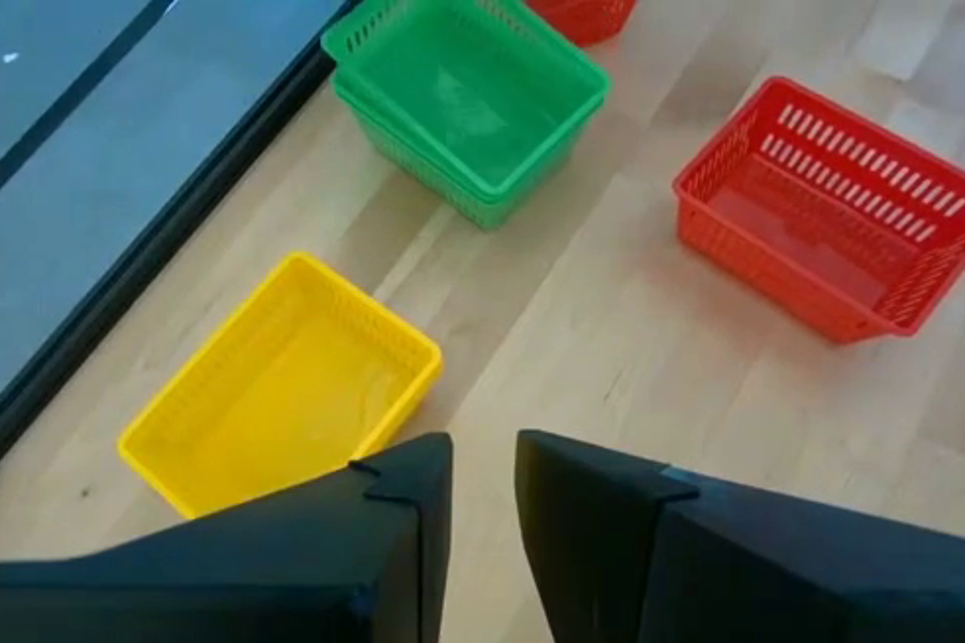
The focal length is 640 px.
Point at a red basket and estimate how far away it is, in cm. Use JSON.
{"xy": [828, 209], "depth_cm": 43.1}
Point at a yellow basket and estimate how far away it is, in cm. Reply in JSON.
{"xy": [303, 384], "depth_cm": 39.5}
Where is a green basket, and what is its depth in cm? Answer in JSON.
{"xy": [474, 91], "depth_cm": 45.3}
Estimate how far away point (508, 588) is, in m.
0.36
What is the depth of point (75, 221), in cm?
137.0
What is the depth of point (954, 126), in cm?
45.3
